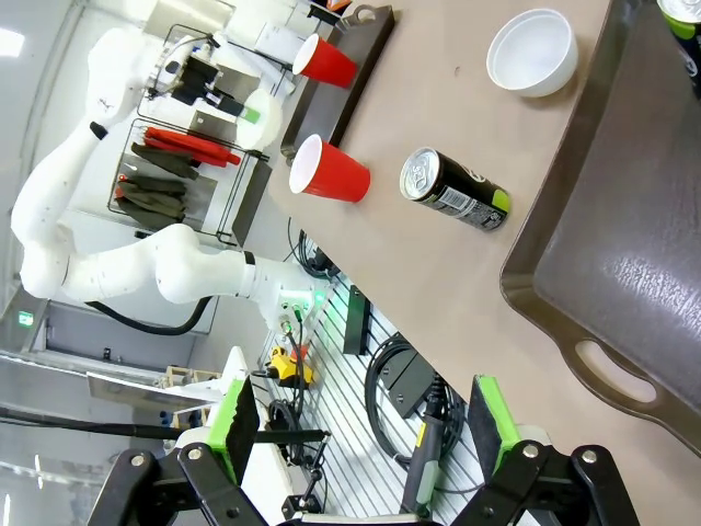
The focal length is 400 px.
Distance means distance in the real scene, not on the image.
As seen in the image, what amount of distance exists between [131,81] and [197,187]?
10.137 ft

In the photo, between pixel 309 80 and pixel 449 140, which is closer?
pixel 449 140

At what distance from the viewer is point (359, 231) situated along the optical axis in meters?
0.63

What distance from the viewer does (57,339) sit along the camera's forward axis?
3.40 metres

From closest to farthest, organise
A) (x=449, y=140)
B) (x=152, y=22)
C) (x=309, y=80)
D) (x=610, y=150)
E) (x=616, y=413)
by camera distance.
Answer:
(x=616, y=413) → (x=610, y=150) → (x=449, y=140) → (x=309, y=80) → (x=152, y=22)

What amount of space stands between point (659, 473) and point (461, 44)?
576mm

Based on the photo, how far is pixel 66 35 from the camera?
97.21 inches

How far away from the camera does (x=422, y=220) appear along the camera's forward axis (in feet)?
1.68

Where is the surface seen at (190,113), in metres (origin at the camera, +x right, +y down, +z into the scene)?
(-1.463, -1.397, 3.115)

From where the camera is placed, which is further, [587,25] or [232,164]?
[232,164]

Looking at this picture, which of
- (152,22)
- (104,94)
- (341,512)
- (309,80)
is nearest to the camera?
(104,94)

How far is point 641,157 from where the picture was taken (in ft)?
0.90

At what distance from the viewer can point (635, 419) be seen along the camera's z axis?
0.799 feet

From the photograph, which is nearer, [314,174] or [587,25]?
[587,25]

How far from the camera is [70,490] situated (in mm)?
1848

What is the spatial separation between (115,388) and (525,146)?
102.0 cm

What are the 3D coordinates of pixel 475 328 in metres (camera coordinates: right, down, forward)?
(0.127, 0.059, 0.404)

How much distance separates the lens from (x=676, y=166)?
246 millimetres

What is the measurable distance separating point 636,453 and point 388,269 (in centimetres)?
38.9

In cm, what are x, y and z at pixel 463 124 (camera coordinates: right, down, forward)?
(13.9, -19.0, 47.7)

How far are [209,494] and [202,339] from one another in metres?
4.21

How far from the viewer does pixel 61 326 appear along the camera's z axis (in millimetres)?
3374

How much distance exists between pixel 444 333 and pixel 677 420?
27.2cm
